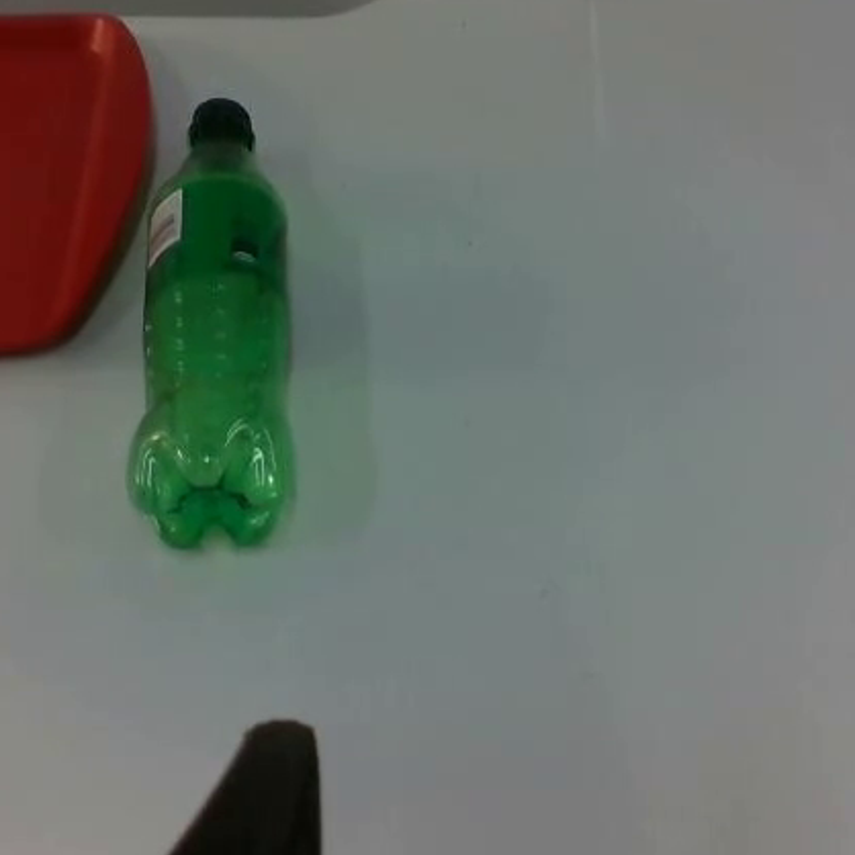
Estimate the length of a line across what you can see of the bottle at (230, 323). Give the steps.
Actual size ~ 5.7 cm
Edge pixels: (144, 323), (287, 323)
Size in pixels = 287 - 144 = 143 px
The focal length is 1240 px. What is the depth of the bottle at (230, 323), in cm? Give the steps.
Depth = focal length * actual size / size in pixels = 1240 * 5.7 / 143 = 49.4 cm
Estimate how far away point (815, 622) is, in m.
0.452
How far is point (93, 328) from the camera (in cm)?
56.0
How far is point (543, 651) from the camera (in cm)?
44.7
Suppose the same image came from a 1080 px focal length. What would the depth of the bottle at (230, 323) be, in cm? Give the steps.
Depth = focal length * actual size / size in pixels = 1080 * 5.7 / 143 = 43.0 cm
